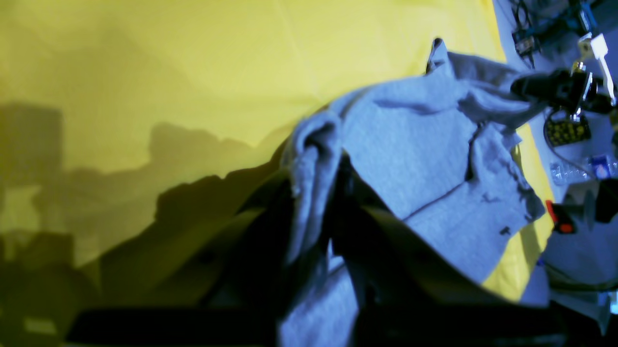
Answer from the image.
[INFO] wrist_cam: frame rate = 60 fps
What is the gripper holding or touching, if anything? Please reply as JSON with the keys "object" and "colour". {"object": "cloth", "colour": "bluish-grey"}
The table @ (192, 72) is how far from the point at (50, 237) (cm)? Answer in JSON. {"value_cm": 12.1}
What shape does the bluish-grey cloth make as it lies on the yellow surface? It lies in an irregular, crumpled shape with folds and uneven edges.
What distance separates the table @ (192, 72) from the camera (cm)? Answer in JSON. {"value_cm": 17.5}
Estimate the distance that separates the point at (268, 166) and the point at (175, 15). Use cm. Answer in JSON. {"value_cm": 11.9}
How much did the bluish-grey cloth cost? The photo can't show what the cloth cost, so I can't tell.
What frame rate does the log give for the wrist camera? The log gives a frame rate of 60 fps.
